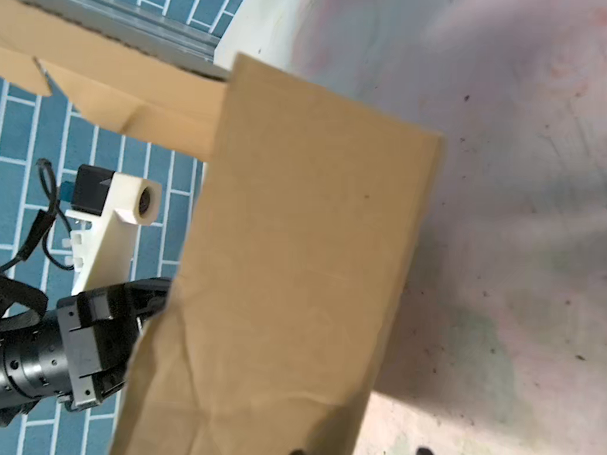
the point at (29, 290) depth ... 27.6 cm
